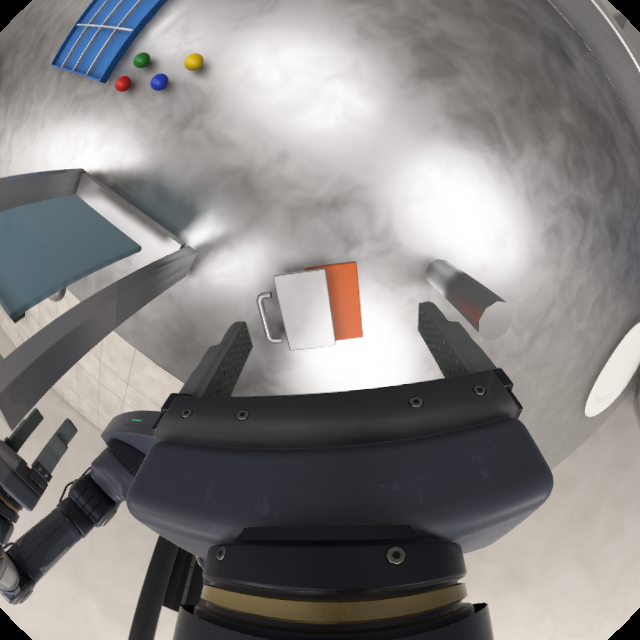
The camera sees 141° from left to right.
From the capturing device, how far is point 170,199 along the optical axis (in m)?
0.26

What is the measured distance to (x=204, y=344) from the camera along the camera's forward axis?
0.35 m

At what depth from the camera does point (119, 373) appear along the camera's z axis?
1.58 m

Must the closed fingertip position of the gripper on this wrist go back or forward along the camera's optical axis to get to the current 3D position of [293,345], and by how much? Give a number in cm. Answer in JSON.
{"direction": "forward", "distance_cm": 15.9}

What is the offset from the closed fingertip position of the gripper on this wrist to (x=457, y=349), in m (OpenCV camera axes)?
(0.054, 0.010, -0.058)

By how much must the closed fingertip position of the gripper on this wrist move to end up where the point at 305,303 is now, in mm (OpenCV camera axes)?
(-25, -22, 132)

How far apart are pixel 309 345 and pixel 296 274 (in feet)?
0.30

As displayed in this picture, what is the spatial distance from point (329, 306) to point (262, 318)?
79 millimetres

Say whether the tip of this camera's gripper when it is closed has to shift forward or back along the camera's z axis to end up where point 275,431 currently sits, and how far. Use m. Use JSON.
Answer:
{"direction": "back", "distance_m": 0.099}

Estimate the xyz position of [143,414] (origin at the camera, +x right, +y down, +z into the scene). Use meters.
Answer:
(-0.416, 0.223, 0.484)

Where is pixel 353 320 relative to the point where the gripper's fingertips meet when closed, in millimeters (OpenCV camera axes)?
(33, -3, 154)

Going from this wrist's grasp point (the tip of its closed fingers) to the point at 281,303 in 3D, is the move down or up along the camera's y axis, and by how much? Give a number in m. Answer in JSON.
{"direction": "up", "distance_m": 0.023}

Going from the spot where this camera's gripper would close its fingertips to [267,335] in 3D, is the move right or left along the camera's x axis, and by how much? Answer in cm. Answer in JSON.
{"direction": "left", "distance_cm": 7.1}

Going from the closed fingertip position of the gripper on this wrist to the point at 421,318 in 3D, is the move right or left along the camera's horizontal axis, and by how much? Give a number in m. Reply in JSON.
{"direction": "right", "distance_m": 0.054}

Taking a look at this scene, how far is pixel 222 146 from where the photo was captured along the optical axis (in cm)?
23.0

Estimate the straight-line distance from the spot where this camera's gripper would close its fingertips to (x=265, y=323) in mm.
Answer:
155

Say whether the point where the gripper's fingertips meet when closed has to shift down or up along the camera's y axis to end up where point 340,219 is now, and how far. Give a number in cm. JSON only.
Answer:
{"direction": "up", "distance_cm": 11.3}

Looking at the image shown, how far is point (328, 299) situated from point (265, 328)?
8.2 cm

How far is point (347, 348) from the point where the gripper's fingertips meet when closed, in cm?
18.5

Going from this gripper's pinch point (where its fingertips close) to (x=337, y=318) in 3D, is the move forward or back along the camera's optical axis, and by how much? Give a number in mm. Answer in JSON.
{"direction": "forward", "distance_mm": 153}
